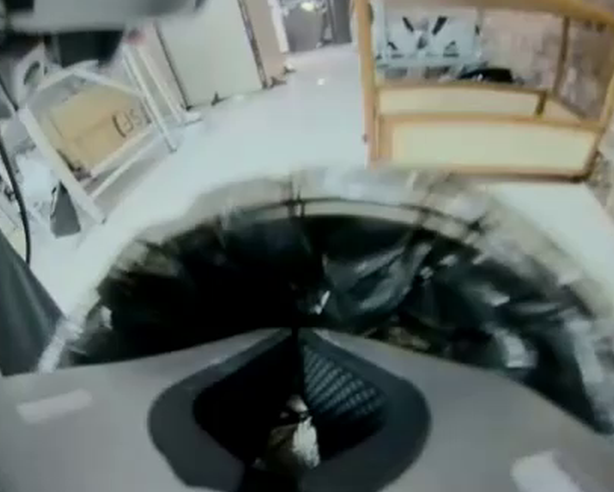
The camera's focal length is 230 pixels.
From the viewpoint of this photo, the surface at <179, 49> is 140.3 centimeters away.
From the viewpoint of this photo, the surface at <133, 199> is 82.8 centimeters away.
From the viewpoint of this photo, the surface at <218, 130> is 115.3 centimeters away.
